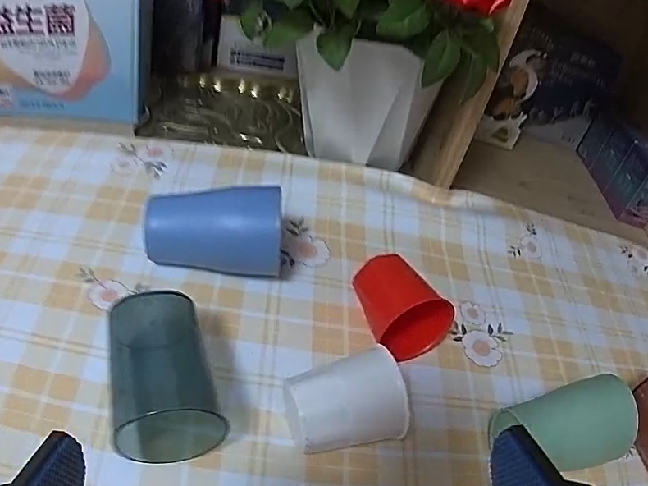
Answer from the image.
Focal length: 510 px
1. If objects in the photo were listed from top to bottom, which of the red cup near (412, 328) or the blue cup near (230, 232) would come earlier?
the blue cup
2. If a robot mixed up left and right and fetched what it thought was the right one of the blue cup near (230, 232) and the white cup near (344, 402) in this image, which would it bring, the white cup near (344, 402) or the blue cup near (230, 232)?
the blue cup
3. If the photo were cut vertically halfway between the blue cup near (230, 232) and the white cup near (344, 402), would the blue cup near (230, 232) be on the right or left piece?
left
